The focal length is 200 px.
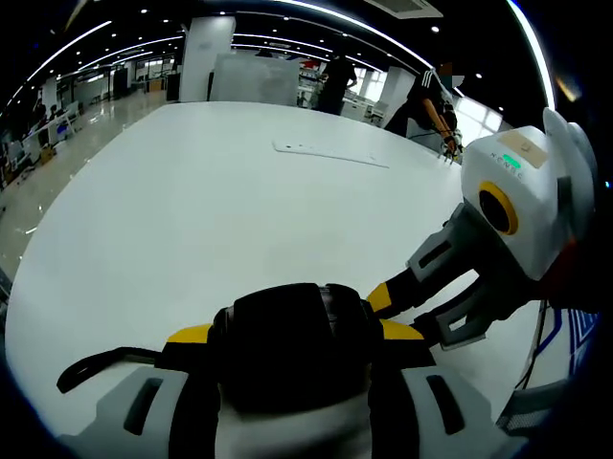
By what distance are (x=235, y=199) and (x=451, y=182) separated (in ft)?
2.848

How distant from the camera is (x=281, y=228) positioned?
9.06 inches

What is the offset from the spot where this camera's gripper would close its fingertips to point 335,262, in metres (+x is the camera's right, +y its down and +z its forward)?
(0.032, -0.027, 0.097)

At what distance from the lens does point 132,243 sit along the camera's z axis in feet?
0.525

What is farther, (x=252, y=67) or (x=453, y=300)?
(x=252, y=67)

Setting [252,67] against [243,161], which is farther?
[252,67]

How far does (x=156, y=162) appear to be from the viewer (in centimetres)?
27.6

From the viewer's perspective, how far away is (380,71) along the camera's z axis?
14.083 feet

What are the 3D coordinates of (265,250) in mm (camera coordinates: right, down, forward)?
(-37, 17, 202)

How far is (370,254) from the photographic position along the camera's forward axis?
0.764 ft

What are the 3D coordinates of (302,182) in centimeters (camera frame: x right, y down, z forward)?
(0.0, -8.2, 31.7)

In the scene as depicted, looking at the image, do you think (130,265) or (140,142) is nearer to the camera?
(130,265)

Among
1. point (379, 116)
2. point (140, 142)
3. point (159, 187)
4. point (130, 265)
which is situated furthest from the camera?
point (379, 116)

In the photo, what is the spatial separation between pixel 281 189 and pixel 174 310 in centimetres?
21.3

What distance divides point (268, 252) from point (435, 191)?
1.722 feet

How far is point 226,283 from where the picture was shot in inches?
6.47

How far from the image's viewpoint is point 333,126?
69.5 cm

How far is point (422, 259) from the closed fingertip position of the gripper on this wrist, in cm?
10.0

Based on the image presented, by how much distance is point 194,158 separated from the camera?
307mm

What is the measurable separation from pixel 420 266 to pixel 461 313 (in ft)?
0.166

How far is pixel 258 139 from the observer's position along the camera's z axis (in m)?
0.423

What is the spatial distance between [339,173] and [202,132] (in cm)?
33.9

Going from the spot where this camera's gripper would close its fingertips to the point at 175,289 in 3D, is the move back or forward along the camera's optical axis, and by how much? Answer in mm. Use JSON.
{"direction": "forward", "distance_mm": 30}

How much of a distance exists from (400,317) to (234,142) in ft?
1.388

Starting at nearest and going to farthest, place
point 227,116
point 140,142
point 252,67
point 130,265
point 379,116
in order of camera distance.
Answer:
point 130,265
point 140,142
point 227,116
point 252,67
point 379,116

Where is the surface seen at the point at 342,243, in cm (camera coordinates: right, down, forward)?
(4.8, 1.2, 23.6)

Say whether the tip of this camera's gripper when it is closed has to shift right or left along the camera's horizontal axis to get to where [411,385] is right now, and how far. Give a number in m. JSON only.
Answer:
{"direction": "right", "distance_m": 0.035}
